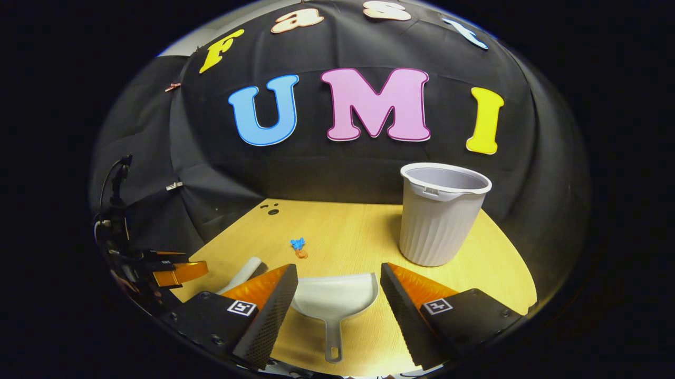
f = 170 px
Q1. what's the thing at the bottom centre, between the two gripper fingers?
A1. It's a pale grey dustpan with its handle pointing toward the camera.

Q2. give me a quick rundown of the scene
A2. Fisheye view of a light wood tabletop with a bin, a dustpan and some small blue and orange bits on it. Black fabric hangs behind, with colourful cut-out letters reading "Fast UMI". Gripper fingers with orange parts and square markers come in from the bottom, and another device with an orange part is at the left.

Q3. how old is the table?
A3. Can't tell from a photo.

Q4. Estimate the distance from the camera to the grey dustpan @ (335, 300). Answer in a sentence.
A4. Relative to the camera, the grey dustpan @ (335, 300) sits at a depth of 29.6 cm.

